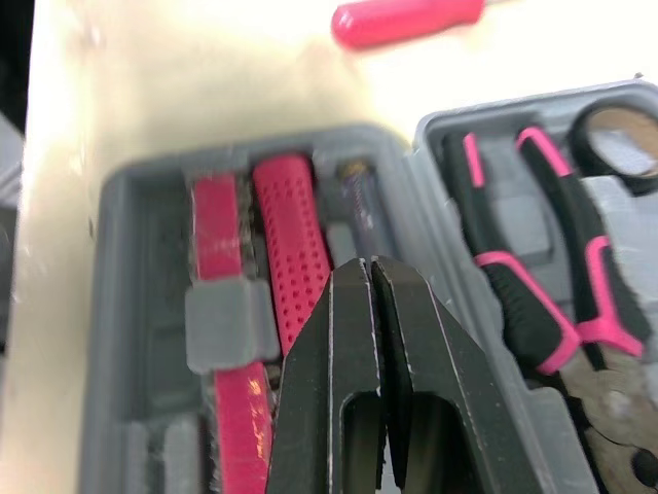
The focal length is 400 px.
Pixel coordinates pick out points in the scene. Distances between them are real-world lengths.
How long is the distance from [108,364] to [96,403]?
0.011 m

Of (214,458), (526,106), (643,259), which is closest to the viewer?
(214,458)

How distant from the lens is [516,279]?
134 millimetres

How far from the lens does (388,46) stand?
21.5 centimetres

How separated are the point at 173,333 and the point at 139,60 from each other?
15.7 cm

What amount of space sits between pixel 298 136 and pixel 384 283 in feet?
0.346

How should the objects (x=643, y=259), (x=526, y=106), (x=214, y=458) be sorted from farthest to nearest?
(x=526, y=106) > (x=643, y=259) > (x=214, y=458)

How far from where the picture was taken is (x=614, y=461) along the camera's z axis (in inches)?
4.45

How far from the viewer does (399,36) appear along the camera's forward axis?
0.697 ft

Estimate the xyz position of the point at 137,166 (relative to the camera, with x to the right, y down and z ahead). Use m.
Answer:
(-0.076, -0.032, 0.159)

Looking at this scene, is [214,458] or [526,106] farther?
[526,106]

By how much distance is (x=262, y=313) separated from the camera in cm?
13.8

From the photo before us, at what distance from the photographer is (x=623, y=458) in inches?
4.46

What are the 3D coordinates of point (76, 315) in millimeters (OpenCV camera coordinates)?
(-97, 27, 152)

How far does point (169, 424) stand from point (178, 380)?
0.014 metres

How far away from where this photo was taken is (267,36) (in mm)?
221

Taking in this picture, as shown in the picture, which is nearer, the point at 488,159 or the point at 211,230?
the point at 211,230

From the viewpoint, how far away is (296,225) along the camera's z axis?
0.149 m

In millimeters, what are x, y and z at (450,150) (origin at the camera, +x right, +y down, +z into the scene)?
(49, -38, 161)

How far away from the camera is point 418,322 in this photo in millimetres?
66

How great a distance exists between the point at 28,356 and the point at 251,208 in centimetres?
9.8

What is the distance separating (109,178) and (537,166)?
169 millimetres

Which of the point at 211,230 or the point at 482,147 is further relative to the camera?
the point at 482,147
